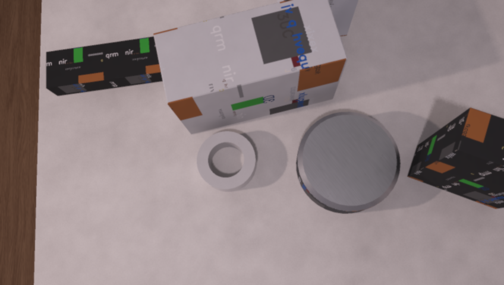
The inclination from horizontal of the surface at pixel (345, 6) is 90 degrees.
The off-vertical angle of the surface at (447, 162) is 0 degrees.
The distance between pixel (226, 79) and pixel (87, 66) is 16.1 cm.
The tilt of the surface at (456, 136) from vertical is 0 degrees.
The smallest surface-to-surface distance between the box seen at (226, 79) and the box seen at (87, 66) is 1.2 cm.
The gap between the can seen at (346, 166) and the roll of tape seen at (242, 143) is 3.6 cm.
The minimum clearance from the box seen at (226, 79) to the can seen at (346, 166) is 2.2 cm.
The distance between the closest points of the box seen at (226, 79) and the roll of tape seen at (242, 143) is 1.0 cm.
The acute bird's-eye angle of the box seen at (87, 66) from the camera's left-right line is 7 degrees.
